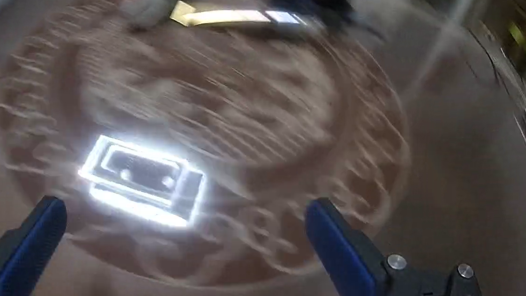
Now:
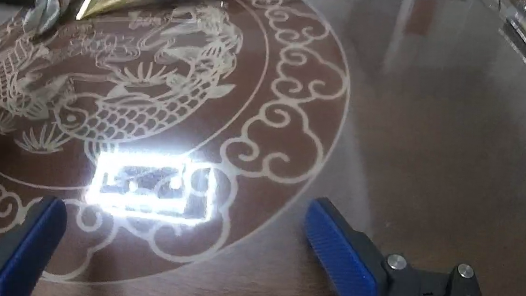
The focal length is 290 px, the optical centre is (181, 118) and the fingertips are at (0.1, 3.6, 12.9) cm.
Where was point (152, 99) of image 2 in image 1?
[262, 127]
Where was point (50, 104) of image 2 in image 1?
[155, 105]
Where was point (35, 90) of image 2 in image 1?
[135, 86]
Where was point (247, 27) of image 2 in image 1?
[334, 78]
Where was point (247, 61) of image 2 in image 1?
[337, 111]
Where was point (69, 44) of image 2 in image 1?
[172, 47]
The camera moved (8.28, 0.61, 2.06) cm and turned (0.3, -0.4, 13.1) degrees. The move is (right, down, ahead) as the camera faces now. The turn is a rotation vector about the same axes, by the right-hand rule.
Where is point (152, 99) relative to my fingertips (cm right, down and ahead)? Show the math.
Match in image 1: (262, 127)
Lens distortion: small
Corrected for the turn = (262, 127) rotated by (-0.3, 0.4, -13.1) degrees = (264, 110)
Shift in x = 264 - 152 = 112 px
Pixels from centre = 264 - 181 = 83 px
Depth = (focal length · move right - pixels from centre · move ahead) / shift = (290 · 8.28 - 83 · 2.06) / 112 = (2401.2 - 170.98) / 112 = 2230.22 / 112 = 19.9 cm
Right of the camera = (x - centre x) · depth / focal length = (152 - 181) · 19.9 / 290 = -2.0 cm
Down from the camera = (y - centre y) · depth / focal length = (99 - 118) · 19.9 / 290 = -1.3 cm
From the fingertips = (right, down, depth) - fingertips = (-2.0, -1.3, 19.9) - (0.1, 3.6, 12.9) = (-2.1, -4.9, 7.0) cm
Is that point where the fingertips would close? no
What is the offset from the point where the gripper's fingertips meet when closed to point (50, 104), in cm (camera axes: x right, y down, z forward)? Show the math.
Match in image 1: (155, 105)
Lens distortion: too large to triangulate
Depth by eye ≈ 20.4 cm
Right of the camera ≈ -10.0 cm
Down from the camera ≈ -1.0 cm
From the fingertips = (right, down, depth) - fingertips = (-10.0, -1.0, 20.4) - (0.1, 3.6, 12.9) = (-10.1, -4.6, 7.5) cm
Is that point where the fingertips would close? no
